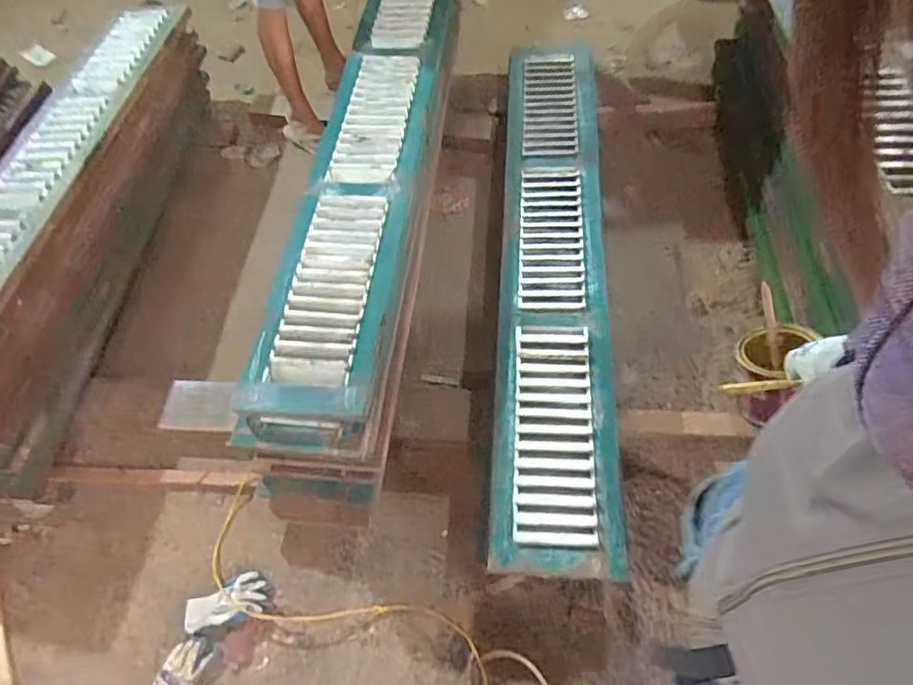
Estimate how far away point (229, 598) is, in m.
1.253
